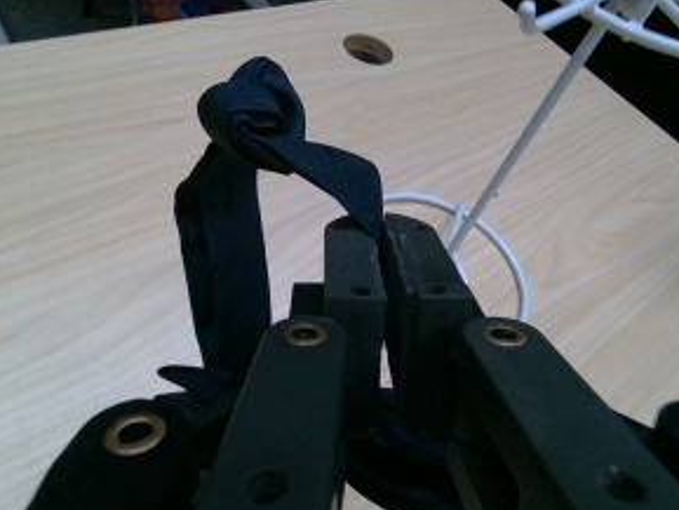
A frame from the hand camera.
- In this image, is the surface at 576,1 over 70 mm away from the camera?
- yes
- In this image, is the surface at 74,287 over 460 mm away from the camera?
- no
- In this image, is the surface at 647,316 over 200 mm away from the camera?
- yes
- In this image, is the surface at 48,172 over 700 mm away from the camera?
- no
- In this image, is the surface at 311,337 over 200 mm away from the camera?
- no
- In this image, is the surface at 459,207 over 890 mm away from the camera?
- no
